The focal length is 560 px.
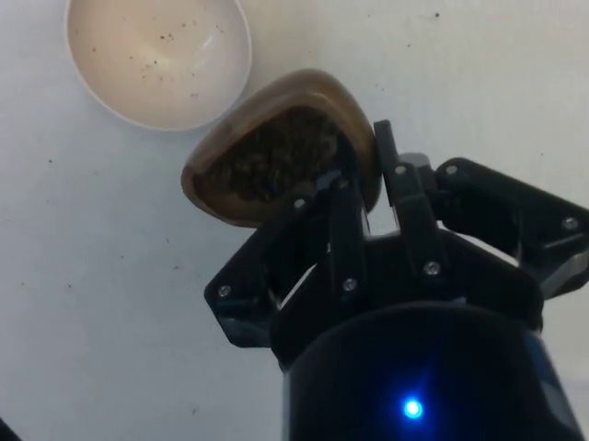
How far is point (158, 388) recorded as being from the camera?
647 mm

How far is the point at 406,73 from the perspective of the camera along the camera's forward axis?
0.431 meters

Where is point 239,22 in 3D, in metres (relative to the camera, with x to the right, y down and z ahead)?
(-0.037, -0.138, 0.372)

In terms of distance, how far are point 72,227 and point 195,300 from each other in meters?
0.137

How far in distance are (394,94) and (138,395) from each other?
0.451 metres

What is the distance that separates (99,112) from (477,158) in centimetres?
31.2

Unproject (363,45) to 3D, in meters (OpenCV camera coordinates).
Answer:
(0.050, -0.138, 0.418)

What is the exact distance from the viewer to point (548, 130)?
0.459m

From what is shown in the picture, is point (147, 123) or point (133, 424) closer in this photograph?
point (147, 123)

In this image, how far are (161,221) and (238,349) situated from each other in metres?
0.180

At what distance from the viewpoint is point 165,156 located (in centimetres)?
47.2

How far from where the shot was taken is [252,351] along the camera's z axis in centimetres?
61.1

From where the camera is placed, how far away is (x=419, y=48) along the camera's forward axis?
16.53 inches

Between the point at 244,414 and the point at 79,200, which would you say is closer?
the point at 79,200

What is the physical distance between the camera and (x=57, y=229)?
51.5 cm

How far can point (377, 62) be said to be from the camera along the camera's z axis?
0.426 metres

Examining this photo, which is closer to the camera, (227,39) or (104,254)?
(227,39)
